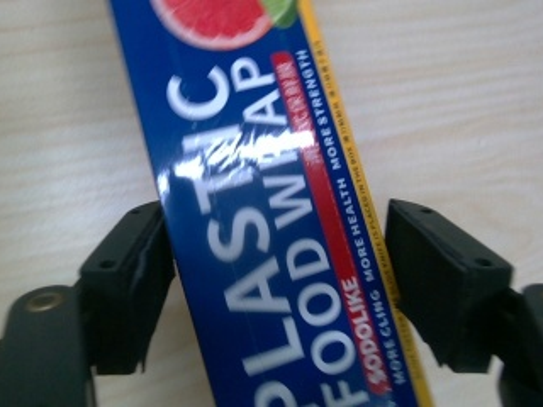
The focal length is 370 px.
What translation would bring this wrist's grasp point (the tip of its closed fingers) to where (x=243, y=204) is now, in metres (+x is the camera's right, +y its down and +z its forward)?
(-0.007, -0.007, -0.032)

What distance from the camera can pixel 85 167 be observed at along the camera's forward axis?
12.5cm

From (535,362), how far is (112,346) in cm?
7.1

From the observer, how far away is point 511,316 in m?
0.069

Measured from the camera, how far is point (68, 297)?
63 millimetres

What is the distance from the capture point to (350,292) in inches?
3.23

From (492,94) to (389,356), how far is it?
0.476 feet

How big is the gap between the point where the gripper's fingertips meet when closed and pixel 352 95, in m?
0.074

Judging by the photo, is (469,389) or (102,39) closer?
(102,39)

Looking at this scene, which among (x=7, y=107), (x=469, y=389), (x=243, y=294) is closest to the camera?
(x=243, y=294)

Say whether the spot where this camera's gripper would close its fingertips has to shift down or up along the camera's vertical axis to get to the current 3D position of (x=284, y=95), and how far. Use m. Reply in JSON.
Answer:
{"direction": "up", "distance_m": 0.032}

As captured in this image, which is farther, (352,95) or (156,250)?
(352,95)

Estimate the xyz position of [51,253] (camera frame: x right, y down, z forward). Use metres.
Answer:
(-0.075, 0.017, 0.119)

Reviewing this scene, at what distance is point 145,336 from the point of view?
0.246 feet

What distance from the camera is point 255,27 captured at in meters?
0.085

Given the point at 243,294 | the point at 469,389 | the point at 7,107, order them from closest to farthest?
the point at 243,294, the point at 7,107, the point at 469,389

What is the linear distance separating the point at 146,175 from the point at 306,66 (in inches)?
2.84

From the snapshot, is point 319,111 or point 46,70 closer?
point 319,111

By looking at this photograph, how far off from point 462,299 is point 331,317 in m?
0.025

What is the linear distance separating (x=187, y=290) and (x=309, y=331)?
2.8 cm

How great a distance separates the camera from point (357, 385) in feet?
0.259

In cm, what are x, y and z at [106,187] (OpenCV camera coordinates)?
(-5.8, -0.6, 12.6)

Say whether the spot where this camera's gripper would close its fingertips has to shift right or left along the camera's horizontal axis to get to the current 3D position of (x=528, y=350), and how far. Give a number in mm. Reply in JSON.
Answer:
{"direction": "right", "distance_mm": 40}

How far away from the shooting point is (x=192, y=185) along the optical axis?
0.265 ft

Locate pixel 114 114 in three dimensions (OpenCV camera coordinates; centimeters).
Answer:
(-5.7, -3.2, 12.9)

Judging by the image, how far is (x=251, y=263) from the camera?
0.265 feet
